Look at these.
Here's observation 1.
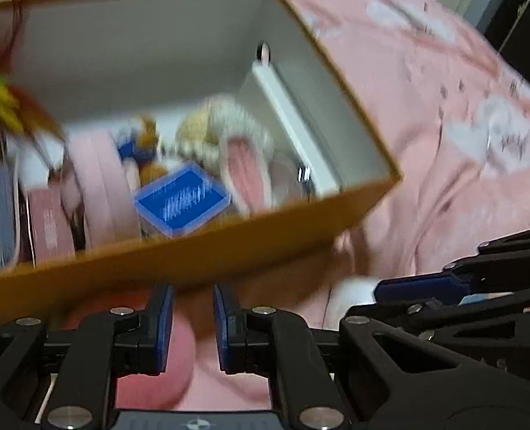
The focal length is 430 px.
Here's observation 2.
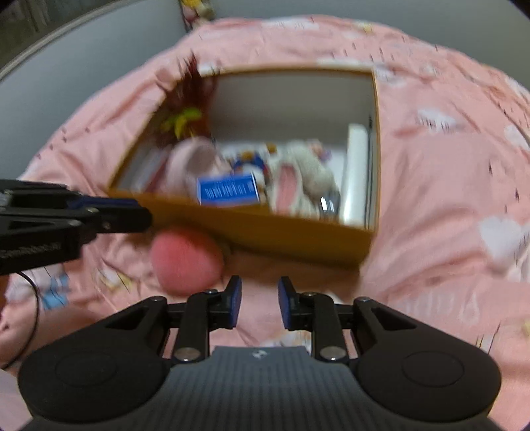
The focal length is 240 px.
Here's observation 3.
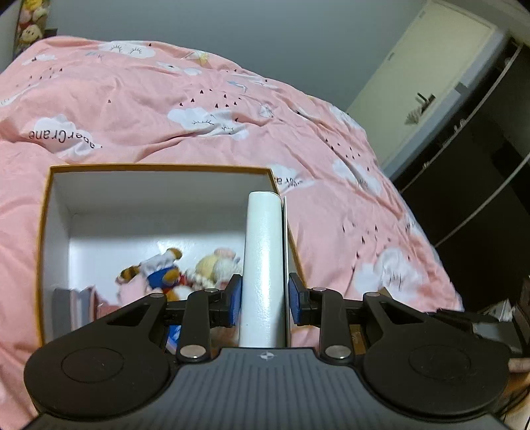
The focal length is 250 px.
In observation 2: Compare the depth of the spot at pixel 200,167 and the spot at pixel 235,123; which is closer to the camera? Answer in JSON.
{"value": "spot at pixel 200,167"}
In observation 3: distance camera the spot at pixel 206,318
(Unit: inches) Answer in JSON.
{"value_in": 3.0}
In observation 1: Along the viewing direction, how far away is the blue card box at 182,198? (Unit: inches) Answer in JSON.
{"value_in": 9.1}
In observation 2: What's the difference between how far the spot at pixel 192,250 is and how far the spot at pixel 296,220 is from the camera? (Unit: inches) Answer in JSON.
{"value_in": 2.6}
